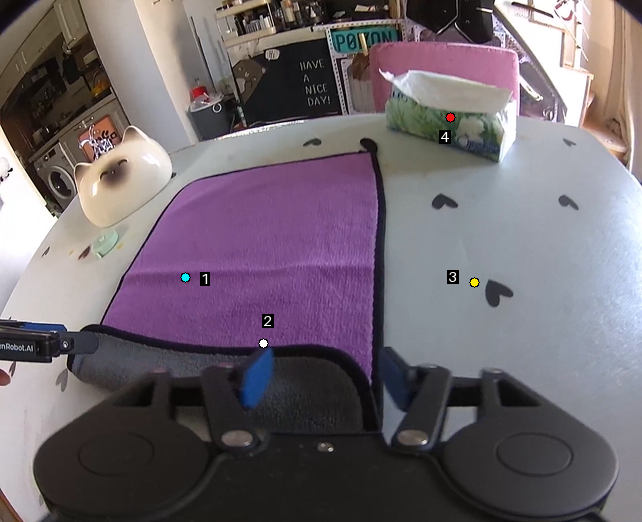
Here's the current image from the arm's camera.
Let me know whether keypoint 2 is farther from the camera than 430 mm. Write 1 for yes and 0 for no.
0

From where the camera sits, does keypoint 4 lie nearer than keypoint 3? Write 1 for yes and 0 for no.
0

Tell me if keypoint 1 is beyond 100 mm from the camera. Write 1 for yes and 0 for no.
1

